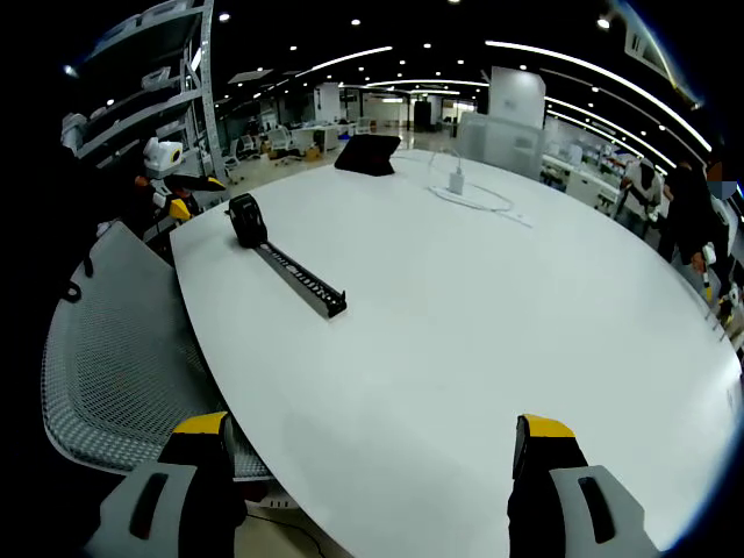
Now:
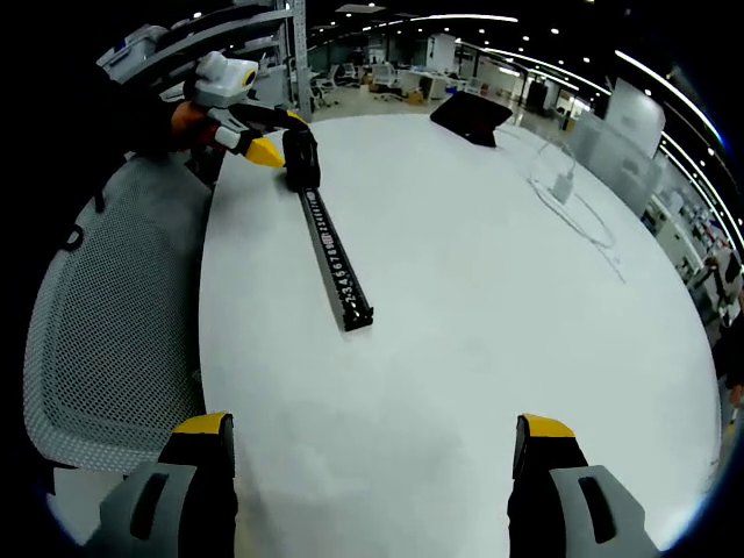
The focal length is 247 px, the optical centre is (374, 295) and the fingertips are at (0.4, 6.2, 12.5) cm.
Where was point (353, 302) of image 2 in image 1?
[328, 296]
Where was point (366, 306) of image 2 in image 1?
[338, 295]
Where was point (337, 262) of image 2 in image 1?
[305, 278]
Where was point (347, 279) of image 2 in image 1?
[317, 286]
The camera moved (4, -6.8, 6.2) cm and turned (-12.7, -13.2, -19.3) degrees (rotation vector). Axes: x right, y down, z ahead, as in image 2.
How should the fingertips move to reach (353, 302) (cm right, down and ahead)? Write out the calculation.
Same point in image 1: (328, 296)
Lens distortion: small
Corrected for the turn = (328, 296) rotated by (12.7, 13.2, 19.3) degrees = (396, 236)
Disparity in y = 236 - 302 = -66 px
Pixels from centre = 236 - 295 = -59 px
Depth = (focal length * move down - pixels from centre * move ahead) / disparity = (247 * (-6.8) - (-59) * 6.2) / (-66) = (-1679.6 - (-365.8)) / (-66) = -1313.8 / (-66) = 19.9 cm
Right of the camera = (x - centre x) * depth / focal length = (353 - 374) * 19.9 / 247 = -1.7 cm
Down from the camera = (y - centre y) * depth / focal length = (302 - 295) * 19.9 / 247 = 0.6 cm
Offset = (right, down, depth) - fingertips = (-1.7, 0.6, 19.9) - (0.4, 6.2, 12.5) = (-2.1, -5.6, 7.4) cm
Would closing now pinch that exact spot? no
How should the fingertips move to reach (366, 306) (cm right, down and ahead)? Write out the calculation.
Same point in image 1: (338, 295)
Lens distortion: small
Corrected for the turn = (338, 295) rotated by (12.7, 13.2, 19.3) degrees = (406, 238)
Disparity in y = 238 - 306 = -68 px
Pixels from centre = 238 - 295 = -57 px
Depth = (focal length * move down - pixels from centre * move ahead) / disparity = (247 * (-6.8) - (-57) * 6.2) / (-68) = (-1679.6 - (-353.4)) / (-68) = -1326.2 / (-68) = 19.5 cm
Right of the camera = (x - centre x) * depth / focal length = (366 - 374) * 19.5 / 247 = -0.6 cm
Down from the camera = (y - centre y) * depth / focal length = (306 - 295) * 19.5 / 247 = 0.9 cm
Offset = (right, down, depth) - fingertips = (-0.6, 0.9, 19.5) - (0.4, 6.2, 12.5) = (-1.0, -5.3, 7.0) cm
Would closing now pinch that exact spot? no
